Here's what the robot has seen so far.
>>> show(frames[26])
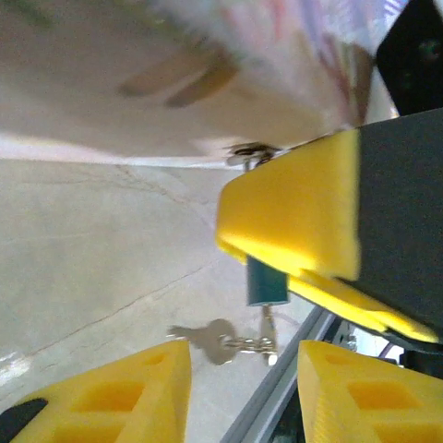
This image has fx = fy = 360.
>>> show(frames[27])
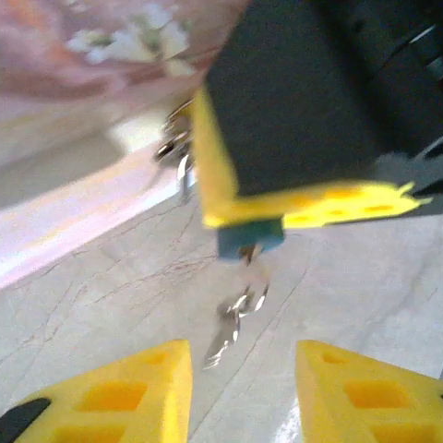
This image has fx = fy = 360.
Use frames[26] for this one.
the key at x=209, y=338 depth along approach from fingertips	7.2 cm
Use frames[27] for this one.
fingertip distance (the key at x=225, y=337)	8.1 cm
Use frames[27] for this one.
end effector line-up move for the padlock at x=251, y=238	Right by 0.2 cm / up by 2.2 cm
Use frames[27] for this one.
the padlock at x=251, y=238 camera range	10.5 cm
